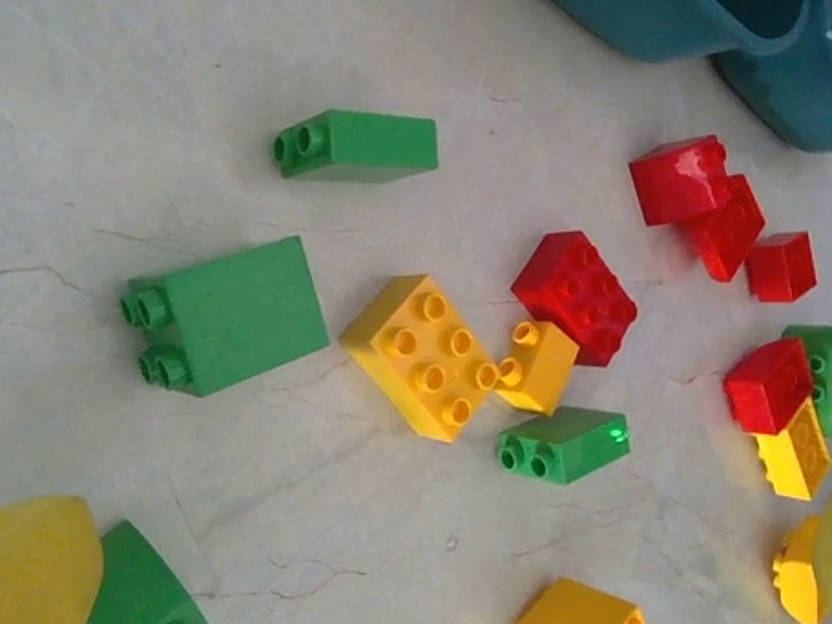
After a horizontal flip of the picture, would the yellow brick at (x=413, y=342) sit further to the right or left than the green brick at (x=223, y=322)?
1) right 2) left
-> 2
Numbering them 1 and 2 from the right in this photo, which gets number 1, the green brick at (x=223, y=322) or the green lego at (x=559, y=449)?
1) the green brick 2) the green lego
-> 2
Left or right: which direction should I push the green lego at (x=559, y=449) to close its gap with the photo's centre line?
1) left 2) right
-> 1
